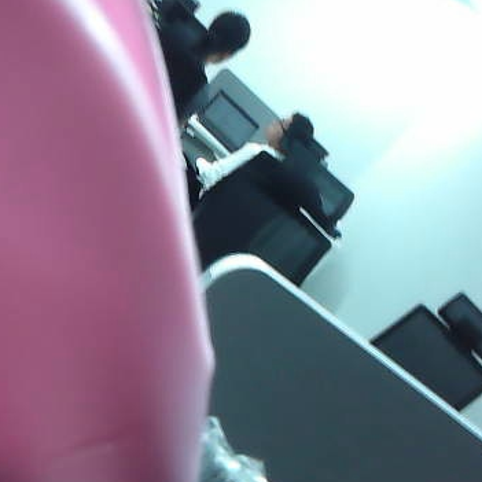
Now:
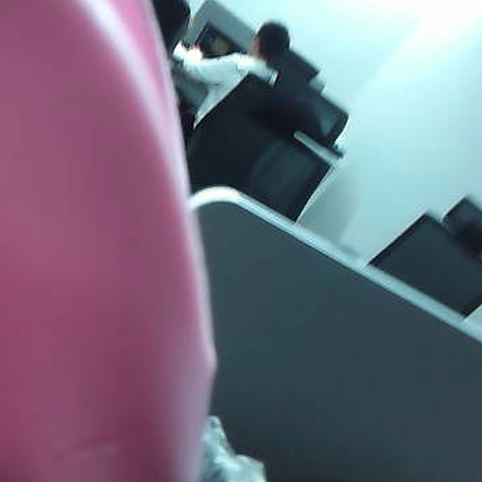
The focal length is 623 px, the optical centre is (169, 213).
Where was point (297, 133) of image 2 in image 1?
[302, 208]
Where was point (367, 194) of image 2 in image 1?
[363, 276]
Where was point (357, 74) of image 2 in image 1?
[362, 159]
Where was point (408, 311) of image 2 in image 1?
[422, 400]
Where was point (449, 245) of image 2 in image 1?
[443, 338]
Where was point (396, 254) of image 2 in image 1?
[392, 339]
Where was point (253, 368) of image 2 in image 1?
[259, 443]
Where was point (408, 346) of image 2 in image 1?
[418, 437]
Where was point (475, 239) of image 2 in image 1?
[468, 336]
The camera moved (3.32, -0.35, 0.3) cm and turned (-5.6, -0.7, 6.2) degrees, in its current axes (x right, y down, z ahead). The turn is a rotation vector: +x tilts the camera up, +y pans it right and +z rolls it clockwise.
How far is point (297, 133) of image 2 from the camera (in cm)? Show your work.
Same point in image 1: (302, 208)
Lens distortion: small
Corrected for the turn = (302, 208) rotated by (5.6, 0.7, -6.2) degrees = (306, 132)
Parallax in x = 306 - 297 = 9 px, too small to triangulate
Depth ≈ 191.6 cm
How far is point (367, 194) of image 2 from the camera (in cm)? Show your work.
Same point in image 1: (363, 276)
Lens distortion: small
Corrected for the turn = (363, 276) rotated by (5.6, 0.7, -6.2) degrees = (373, 193)
Parallax in x = 373 - 367 = 6 px, too small to triangulate
Depth ≈ 330.1 cm
